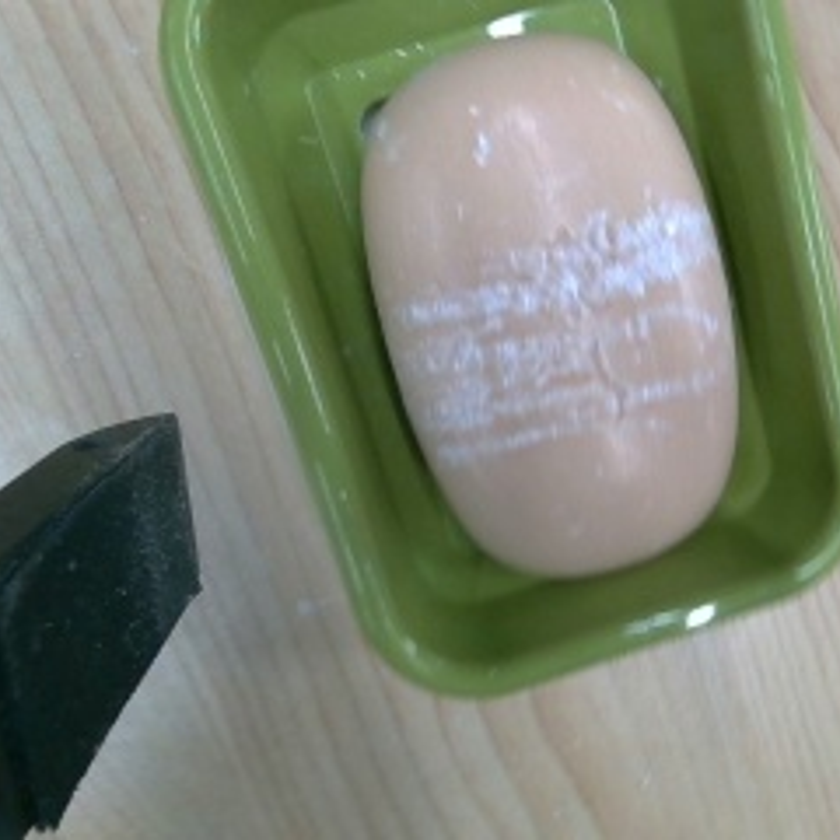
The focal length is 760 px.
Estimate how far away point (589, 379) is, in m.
0.119
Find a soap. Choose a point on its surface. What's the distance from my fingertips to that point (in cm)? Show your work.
Where the fingertips would meet: at (566, 463), depth ~ 11.2 cm
Soap: at (554, 299), depth ~ 11.6 cm
Forward = object depth - fingertip depth = 11.6 - 11.2 = 0.4 cm
Right of the fingertips ~ -0.1 cm
Down from the fingertips ~ -2.5 cm
Total distance = sqrt(forward**2 + right**2 + down**2) = sqrt(0.4**2 + (-0.1)**2 + (-2.5)**2) = 2.5 cm
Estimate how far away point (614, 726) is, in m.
0.171
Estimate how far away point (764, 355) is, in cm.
13.7
